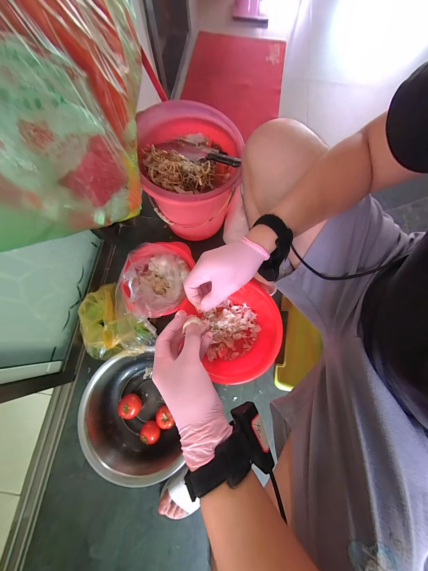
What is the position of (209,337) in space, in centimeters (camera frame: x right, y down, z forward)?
(-0.7, 7.8, 30.9)

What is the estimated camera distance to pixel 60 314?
664 mm

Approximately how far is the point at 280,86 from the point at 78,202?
1659mm

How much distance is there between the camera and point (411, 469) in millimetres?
264

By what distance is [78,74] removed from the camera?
28.2cm

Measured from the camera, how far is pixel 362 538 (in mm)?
223

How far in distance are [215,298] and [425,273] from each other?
9.89 inches

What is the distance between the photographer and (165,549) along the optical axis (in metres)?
0.631

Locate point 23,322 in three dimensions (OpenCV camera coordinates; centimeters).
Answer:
(-50.6, 10.0, 54.1)

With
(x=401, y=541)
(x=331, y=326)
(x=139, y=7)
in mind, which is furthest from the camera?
(x=139, y=7)

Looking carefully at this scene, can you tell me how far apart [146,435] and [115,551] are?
0.335 metres

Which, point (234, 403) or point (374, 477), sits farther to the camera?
point (234, 403)

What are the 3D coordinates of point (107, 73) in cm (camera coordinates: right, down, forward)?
(-16.6, -32.8, 31.5)

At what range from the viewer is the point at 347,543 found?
220 mm

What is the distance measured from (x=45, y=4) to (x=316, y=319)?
0.624 m

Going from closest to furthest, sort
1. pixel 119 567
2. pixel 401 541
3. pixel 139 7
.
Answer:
pixel 401 541
pixel 119 567
pixel 139 7

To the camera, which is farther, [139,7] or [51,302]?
[139,7]

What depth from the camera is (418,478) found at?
0.260 metres

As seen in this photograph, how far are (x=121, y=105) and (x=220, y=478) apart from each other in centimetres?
55.8

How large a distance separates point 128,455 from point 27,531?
0.430m

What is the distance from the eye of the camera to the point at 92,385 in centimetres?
65.2

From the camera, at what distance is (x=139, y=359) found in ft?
2.362
